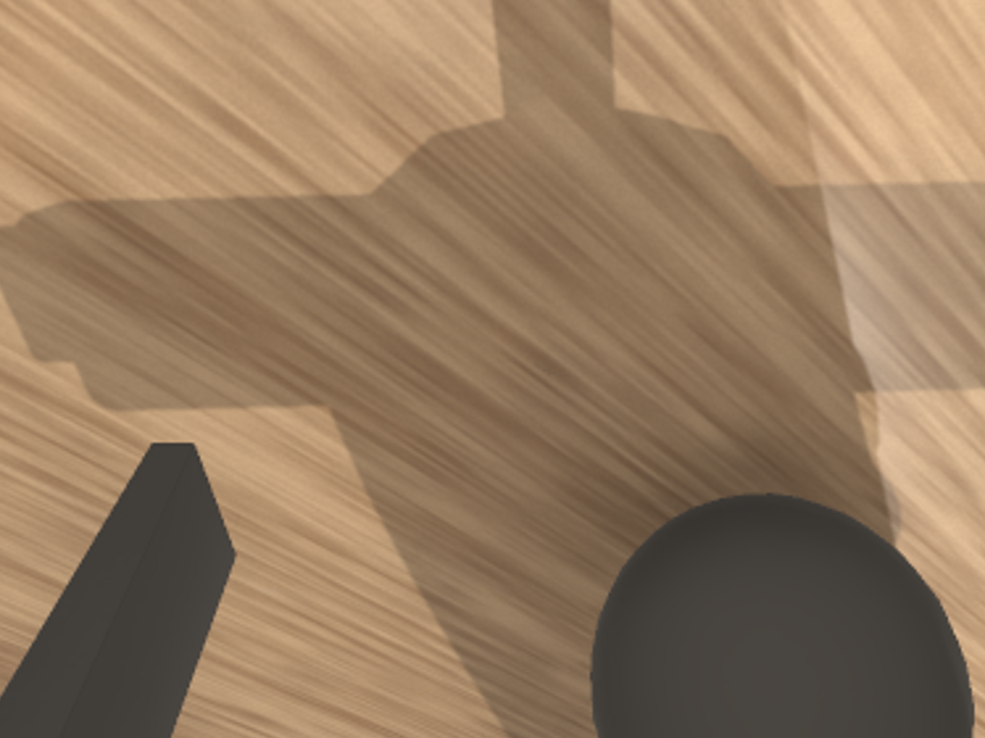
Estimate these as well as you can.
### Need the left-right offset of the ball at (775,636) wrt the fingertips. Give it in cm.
2.6 centimeters to the right.

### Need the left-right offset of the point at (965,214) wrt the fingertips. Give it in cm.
6.2 centimeters to the right.

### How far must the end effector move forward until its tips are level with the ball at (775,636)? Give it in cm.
1.0 centimeters.

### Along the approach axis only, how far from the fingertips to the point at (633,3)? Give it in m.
0.057 meters.

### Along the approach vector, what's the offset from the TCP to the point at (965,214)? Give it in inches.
2.3 inches.

